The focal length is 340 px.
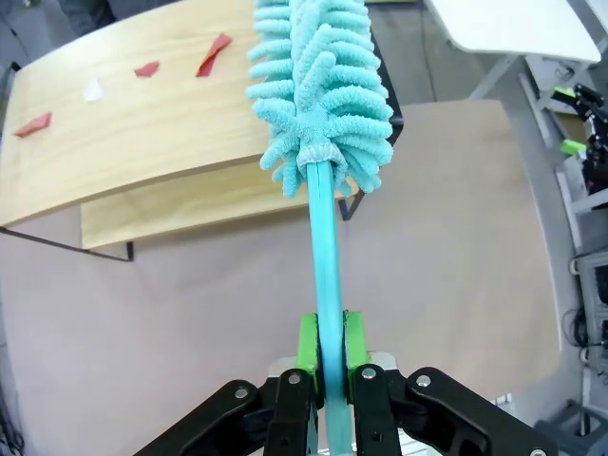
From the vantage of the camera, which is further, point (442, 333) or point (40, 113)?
point (442, 333)

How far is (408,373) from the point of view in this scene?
552mm

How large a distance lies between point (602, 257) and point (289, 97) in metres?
1.893

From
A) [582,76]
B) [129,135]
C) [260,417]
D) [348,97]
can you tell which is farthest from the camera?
[582,76]

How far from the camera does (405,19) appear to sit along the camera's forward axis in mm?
1684

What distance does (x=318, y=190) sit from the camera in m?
0.127

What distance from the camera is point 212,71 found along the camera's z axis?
267 mm

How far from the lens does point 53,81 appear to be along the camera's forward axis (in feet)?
0.883

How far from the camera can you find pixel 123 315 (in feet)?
1.844

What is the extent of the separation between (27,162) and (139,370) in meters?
0.435

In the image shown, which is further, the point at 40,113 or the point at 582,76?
the point at 582,76

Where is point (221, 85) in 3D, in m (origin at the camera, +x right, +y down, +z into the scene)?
(-0.072, -0.123, 0.264)

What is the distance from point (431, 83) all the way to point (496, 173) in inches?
48.34

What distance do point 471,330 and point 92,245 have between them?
0.640m

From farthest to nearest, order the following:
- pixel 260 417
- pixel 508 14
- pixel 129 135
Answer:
pixel 508 14 → pixel 129 135 → pixel 260 417

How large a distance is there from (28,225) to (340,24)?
787mm

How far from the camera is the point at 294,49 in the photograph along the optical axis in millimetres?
126

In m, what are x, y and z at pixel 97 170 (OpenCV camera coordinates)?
(-0.180, -0.054, 0.253)

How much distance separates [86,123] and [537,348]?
799 mm

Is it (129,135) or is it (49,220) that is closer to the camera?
(129,135)

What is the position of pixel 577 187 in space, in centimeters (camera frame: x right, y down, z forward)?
(149.9, -25.8, 149.7)

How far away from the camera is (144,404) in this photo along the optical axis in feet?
1.758

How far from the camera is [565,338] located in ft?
4.616
